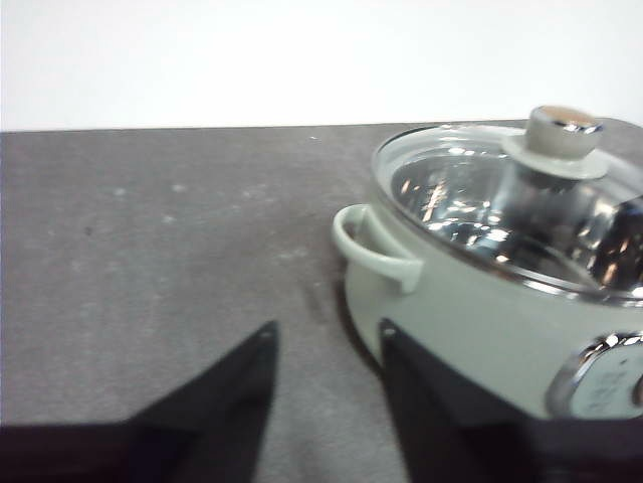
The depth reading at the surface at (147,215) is 499 mm.
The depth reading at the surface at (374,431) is 314 mm.
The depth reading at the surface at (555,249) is 419 mm.
